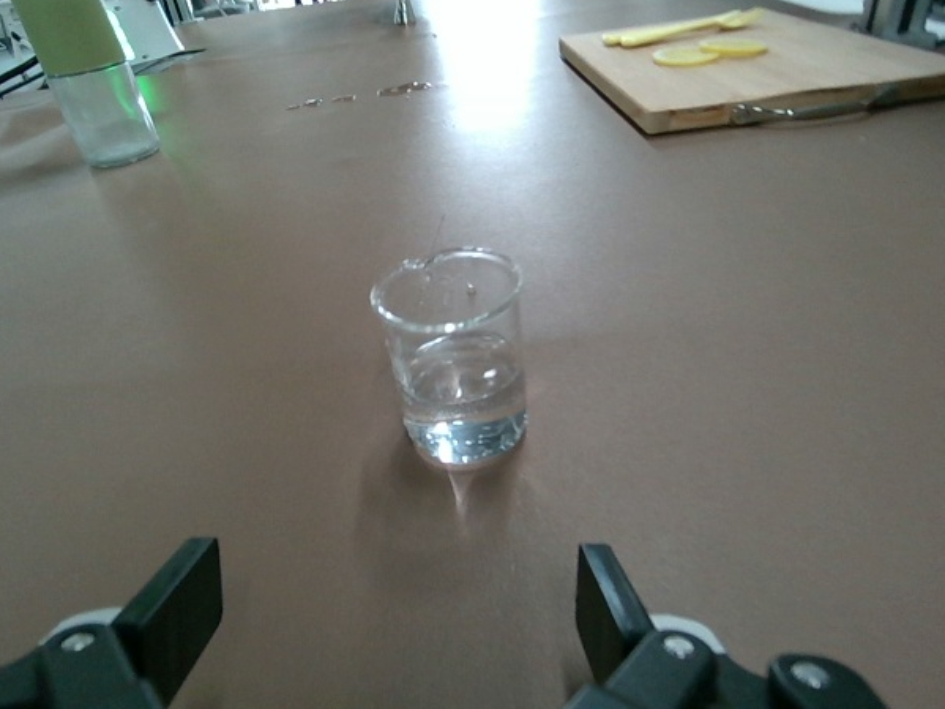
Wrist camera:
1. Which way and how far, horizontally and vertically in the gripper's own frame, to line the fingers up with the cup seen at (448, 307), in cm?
1.3 centimetres right and 6.3 centimetres up
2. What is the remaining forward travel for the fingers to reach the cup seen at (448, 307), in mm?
~50 millimetres
